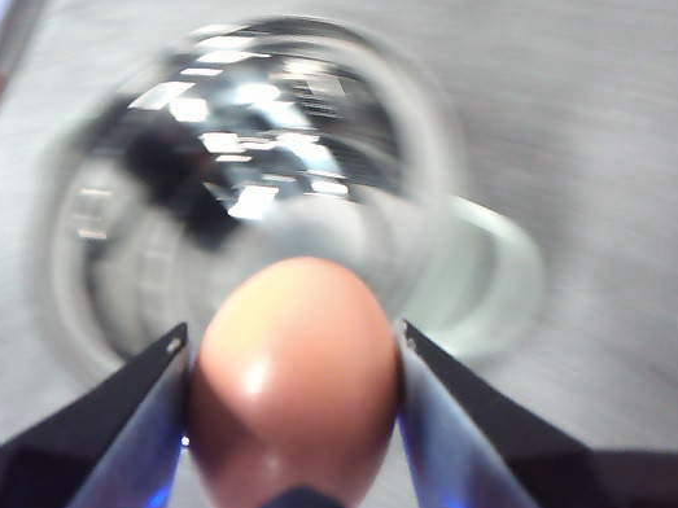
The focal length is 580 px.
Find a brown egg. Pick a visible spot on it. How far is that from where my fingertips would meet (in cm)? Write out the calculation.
Where the fingertips would meet: at (292, 337), depth ≈ 13.4 cm
Brown egg: at (296, 375), depth ≈ 10.1 cm
Forward = object depth - fingertip depth = 10.1 - 13.4 = -3.3 cm
Right of the fingertips ≈ 0.1 cm
Down from the fingertips ≈ 0.0 cm
Straight-line distance = √(forward² + right² + down²) = √((-3.3)² + 0.1² + 0.0²) = 3.3 cm
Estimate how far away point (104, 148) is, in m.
0.367
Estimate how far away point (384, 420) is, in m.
0.108
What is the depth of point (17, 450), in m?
0.061
